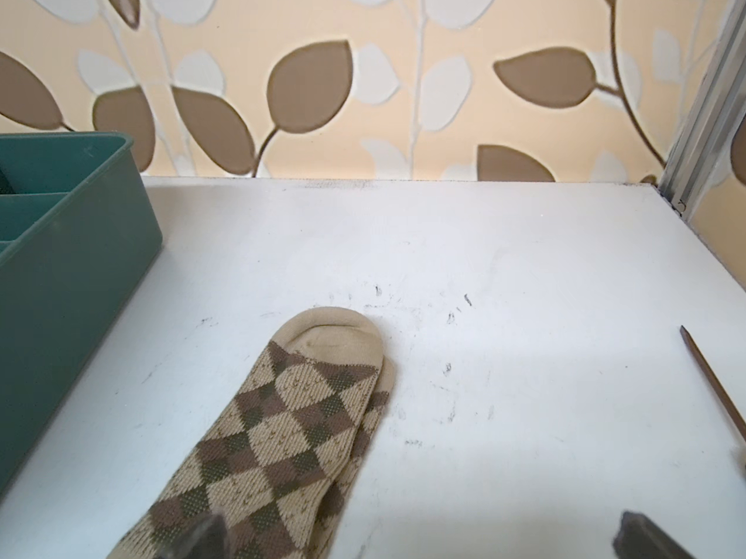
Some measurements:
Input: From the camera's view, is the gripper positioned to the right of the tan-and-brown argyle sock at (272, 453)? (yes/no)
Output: yes
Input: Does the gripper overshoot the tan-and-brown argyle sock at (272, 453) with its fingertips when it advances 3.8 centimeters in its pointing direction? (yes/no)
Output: no
